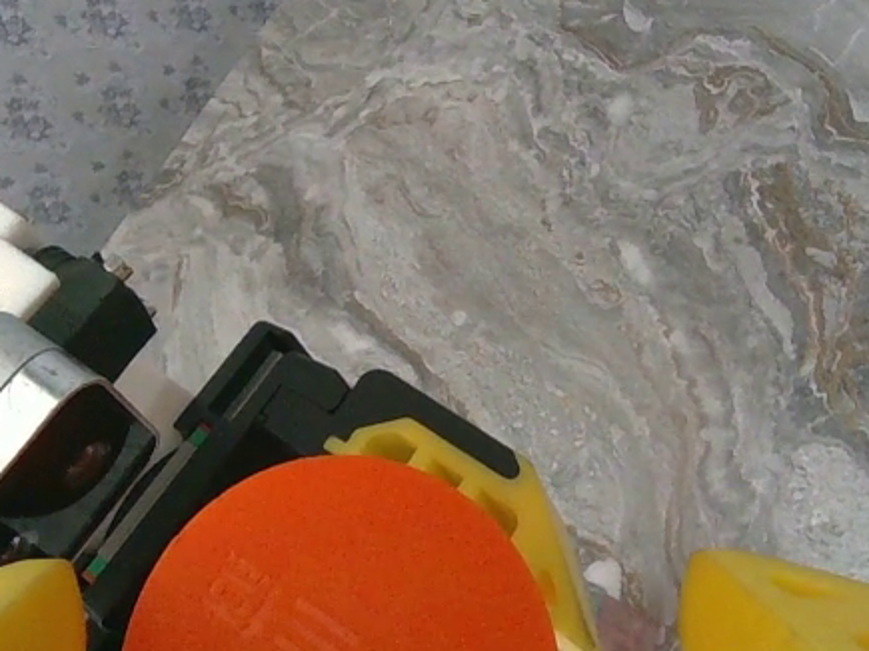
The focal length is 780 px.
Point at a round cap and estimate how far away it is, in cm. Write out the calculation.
Pixel: (340, 620)
Edges: (132, 615), (548, 615)
Apparent size = 548 − 132 = 416 px
Real size ≈ 4.6 cm
Depth = focal length × real size ÷ apparent size = 780 × 4.6 ÷ 416 = 8.6 cm
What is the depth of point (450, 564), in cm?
8.8
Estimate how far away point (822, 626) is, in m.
0.070
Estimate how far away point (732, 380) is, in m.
0.411
